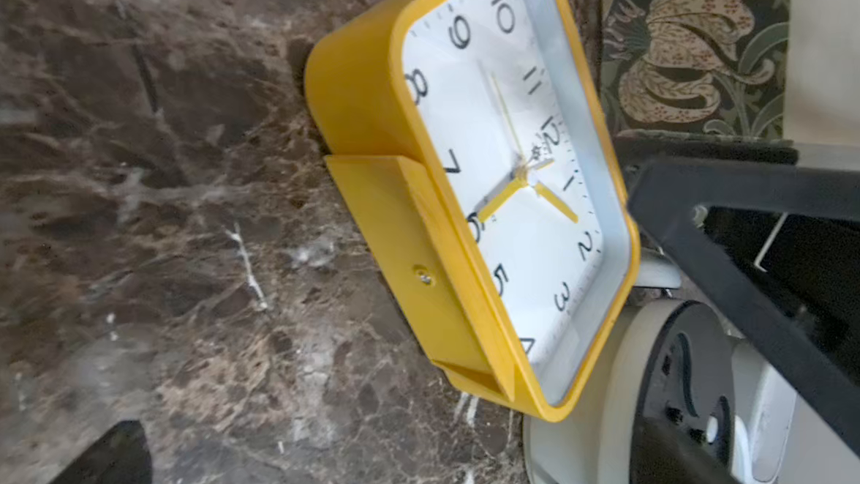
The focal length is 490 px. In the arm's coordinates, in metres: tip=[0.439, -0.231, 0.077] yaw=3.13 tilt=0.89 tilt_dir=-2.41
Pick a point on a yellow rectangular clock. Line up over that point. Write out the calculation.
Yellow rectangular clock: pixel (447, 86)
Spot straight below the gripper: (244, 372)
Gap right in the picture ≈ 0.054 m
Gap up in the picture ≈ 0.081 m
Picture right, in the arm's axes = (cos(yaw), sin(yaw)) = (cos(3.13), sin(3.13)) = (-1.000, 0.012)
Picture up, in the arm's axes = (-sin(yaw), cos(yaw)) = (-0.012, -1.000)
Move = gap right × picture right + gap up × picture up = 0.054 × (-1.000, 0.012) + 0.081 × (-0.012, -1.000) = (-0.055, -0.080) m
Target = tip + move = (0.439, -0.231) + (-0.055, -0.080) = (0.384, -0.311) m
Distance to move = √((-0.055)² + (-0.080)²) = 0.097 m
Lined up before the move (within 0.02 m)? 0.097 ≥ 0.02, so no
